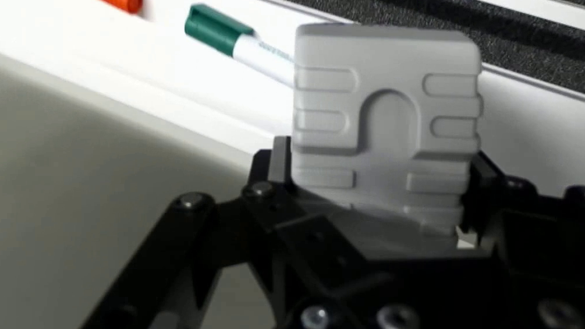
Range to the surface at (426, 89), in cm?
Roughly 12.9 centimeters

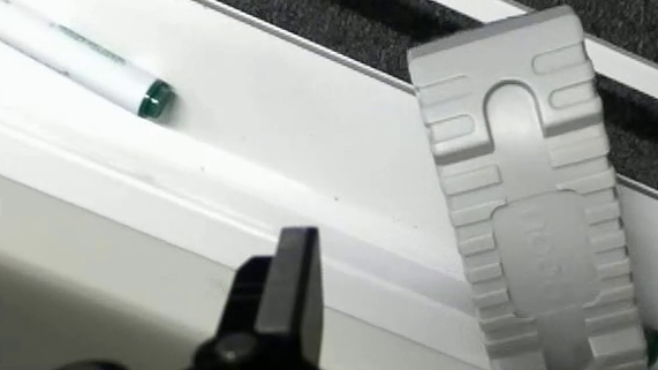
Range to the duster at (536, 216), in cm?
Roughly 22.9 centimeters

